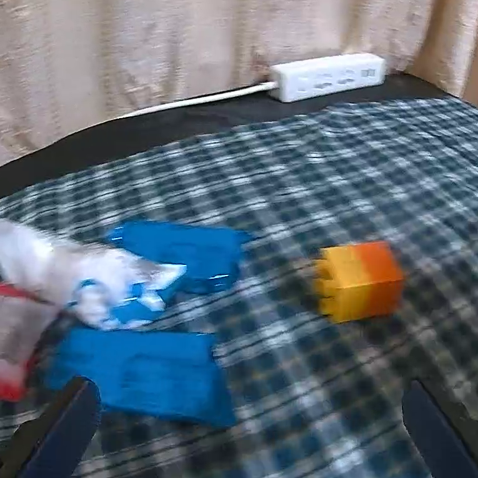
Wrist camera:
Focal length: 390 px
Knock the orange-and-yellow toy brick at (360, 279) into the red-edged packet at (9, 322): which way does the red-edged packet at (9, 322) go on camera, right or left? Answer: left
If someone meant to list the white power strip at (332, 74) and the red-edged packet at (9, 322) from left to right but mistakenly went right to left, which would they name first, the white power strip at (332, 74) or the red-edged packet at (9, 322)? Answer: the white power strip
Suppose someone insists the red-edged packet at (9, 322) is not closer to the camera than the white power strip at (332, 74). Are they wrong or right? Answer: wrong
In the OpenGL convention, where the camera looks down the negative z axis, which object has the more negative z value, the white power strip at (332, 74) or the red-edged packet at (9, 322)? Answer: the white power strip
